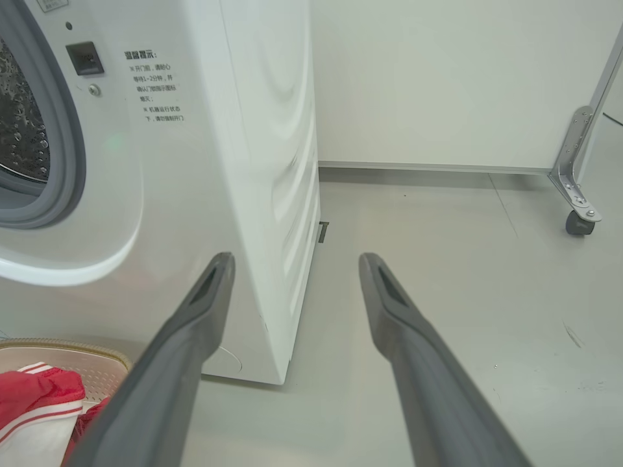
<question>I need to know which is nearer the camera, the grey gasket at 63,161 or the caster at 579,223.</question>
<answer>The grey gasket</answer>
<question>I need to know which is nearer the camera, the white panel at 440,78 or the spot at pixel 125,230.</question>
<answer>The spot at pixel 125,230</answer>
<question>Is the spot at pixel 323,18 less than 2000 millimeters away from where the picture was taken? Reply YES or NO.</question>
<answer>YES</answer>
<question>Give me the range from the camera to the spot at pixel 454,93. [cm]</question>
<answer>Approx. 77.0 centimeters</answer>
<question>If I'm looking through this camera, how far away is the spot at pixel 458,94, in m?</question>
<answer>Approx. 0.769 meters</answer>
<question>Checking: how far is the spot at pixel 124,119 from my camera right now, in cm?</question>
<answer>Approx. 23.9 centimeters</answer>
